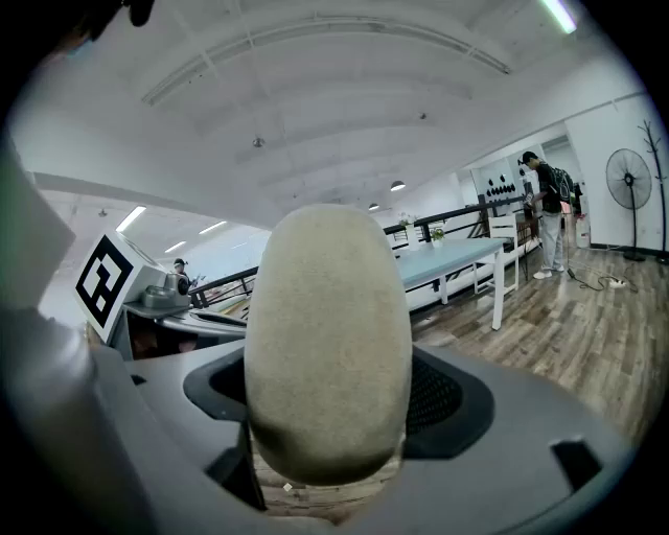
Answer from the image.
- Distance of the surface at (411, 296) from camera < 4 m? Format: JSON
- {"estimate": true}
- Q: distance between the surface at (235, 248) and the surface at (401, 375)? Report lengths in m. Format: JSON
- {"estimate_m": 5.80}
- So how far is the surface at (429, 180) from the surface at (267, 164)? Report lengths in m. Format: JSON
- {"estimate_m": 4.70}
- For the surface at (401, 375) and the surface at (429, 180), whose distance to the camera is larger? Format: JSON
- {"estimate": "surface at (429, 180)"}
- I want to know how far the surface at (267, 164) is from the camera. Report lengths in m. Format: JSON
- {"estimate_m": 3.22}
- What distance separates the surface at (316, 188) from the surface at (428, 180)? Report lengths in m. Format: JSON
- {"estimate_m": 3.68}
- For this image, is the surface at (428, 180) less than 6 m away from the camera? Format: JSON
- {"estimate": true}
